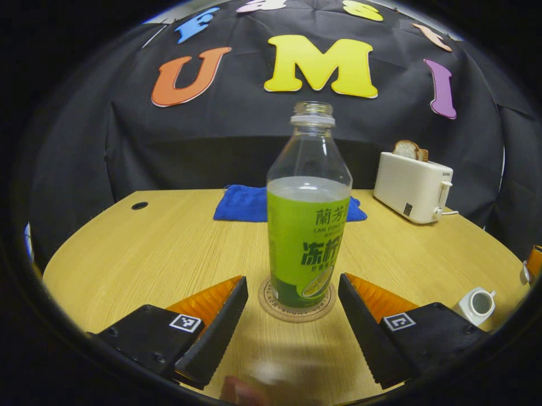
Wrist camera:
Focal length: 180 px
- which one closer to camera, point [405, 184] or point [199, 148]?
= point [405, 184]
- How far into the scene is point [398, 224], counting from the camera in millimetres? A rough figure will do. Digits only.
= 304
- How far is point [258, 326] from where the picture was taken in millimetres? A rough figure will do. Digits only.
= 134
- Taking depth into account, what's the distance between point [269, 92] and point [398, 224] in millimetres? A rough figure will do. Digits only.
= 489
- Which of these two is further from the camera: point [269, 92], point [412, 237]?
= point [269, 92]
- Camera-to-point [347, 194] range in millimetres? A rough figure will do. Digits only.
= 106
